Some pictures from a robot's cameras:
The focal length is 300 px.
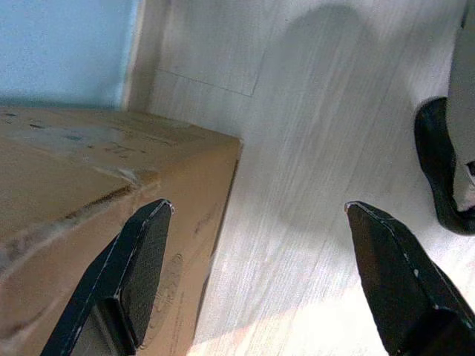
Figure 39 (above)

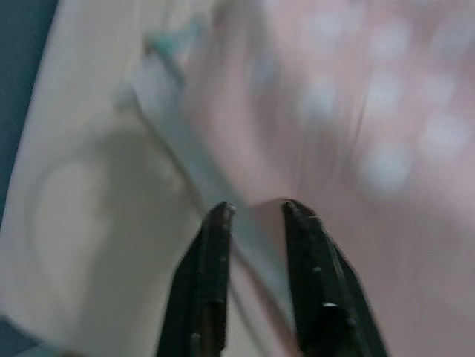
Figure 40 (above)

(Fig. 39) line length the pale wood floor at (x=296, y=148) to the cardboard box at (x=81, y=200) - 0.39 metres.
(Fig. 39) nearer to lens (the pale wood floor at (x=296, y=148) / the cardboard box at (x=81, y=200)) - The cardboard box.
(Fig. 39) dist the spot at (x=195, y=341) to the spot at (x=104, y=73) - 0.51 metres.
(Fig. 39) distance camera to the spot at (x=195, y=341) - 0.60 metres.
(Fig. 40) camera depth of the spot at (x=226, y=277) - 0.08 metres.
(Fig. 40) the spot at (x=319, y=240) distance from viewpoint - 0.08 metres.
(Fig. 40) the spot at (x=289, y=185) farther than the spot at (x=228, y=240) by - 0.02 metres.
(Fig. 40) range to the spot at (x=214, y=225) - 0.09 metres.
